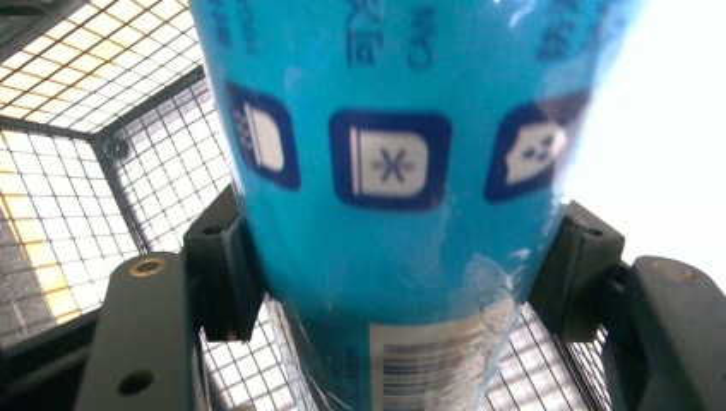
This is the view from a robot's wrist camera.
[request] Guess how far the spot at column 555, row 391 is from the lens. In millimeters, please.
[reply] 200 millimeters
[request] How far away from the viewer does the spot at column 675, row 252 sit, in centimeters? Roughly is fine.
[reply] 19 centimeters
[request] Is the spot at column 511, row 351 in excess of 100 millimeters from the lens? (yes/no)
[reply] yes
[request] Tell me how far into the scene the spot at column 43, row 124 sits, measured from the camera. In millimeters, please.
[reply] 214 millimeters
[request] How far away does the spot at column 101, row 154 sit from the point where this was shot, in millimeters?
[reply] 231 millimeters
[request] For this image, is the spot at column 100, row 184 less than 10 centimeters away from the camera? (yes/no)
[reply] no
